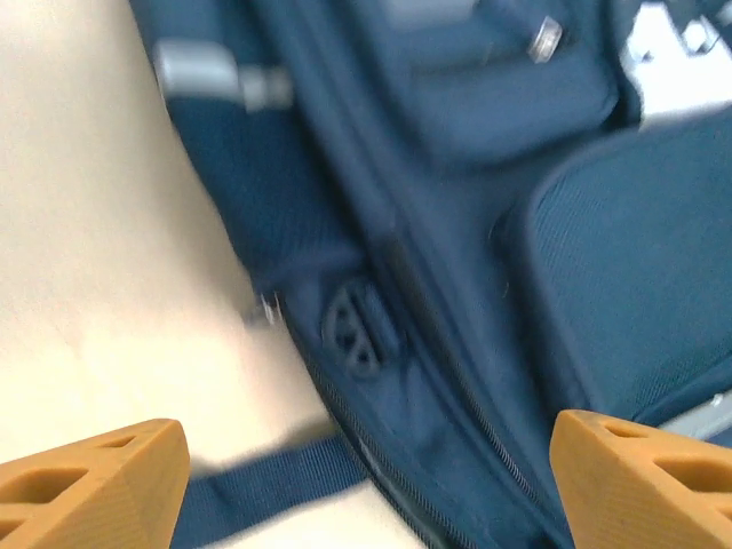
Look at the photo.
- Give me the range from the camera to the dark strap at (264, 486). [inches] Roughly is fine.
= 6
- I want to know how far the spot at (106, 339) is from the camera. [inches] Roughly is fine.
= 6
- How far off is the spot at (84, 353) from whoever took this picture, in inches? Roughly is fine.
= 6
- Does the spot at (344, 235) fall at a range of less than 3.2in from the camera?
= Nope
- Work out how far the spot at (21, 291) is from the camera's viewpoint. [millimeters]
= 144
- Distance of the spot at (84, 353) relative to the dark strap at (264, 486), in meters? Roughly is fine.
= 0.08
